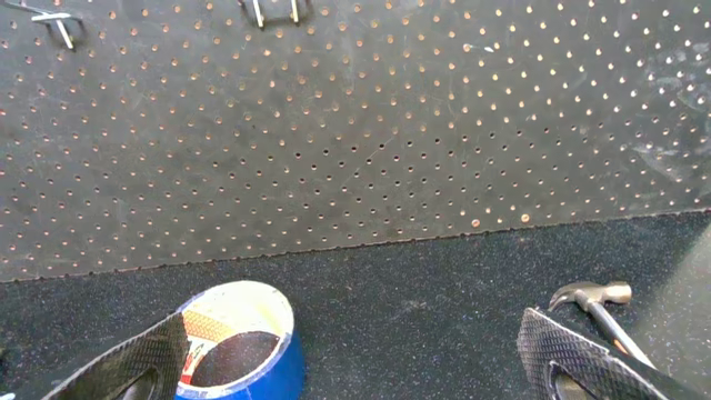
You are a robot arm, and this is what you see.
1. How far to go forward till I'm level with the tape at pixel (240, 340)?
126 millimeters.
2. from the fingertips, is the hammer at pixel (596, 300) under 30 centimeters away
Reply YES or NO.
YES.
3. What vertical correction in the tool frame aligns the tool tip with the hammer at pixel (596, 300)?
120 millimeters down.
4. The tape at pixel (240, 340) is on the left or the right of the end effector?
Left.
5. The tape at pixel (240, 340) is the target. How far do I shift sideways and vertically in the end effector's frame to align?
92 millimeters left and 158 millimeters down.
